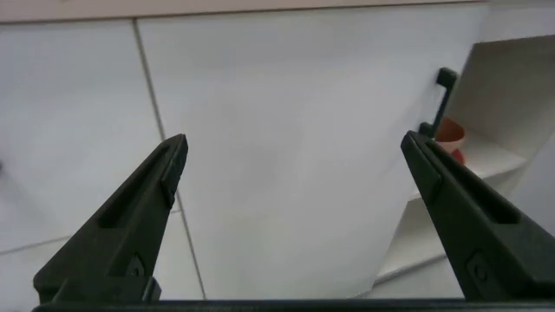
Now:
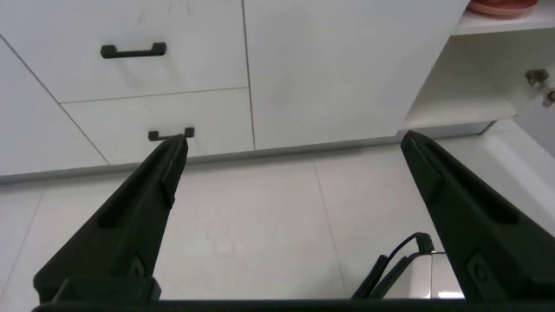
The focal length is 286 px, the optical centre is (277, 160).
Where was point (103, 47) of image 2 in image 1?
out of view
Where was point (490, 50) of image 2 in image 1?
hidden
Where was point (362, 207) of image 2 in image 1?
out of view
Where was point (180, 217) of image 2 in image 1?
out of view
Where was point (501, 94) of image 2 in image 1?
hidden
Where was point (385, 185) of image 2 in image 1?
out of view
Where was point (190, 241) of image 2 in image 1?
out of view
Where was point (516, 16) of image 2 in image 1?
hidden
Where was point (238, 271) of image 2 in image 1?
out of view
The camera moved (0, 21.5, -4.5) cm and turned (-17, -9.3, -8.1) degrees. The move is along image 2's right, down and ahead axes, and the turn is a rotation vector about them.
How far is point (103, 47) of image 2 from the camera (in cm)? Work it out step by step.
Same point in image 1: out of view, so can't triangulate
Depth by eye ≈ 45.5 cm
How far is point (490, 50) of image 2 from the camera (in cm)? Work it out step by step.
Same point in image 1: hidden, so can't triangulate
Depth by eye ≈ 88.3 cm
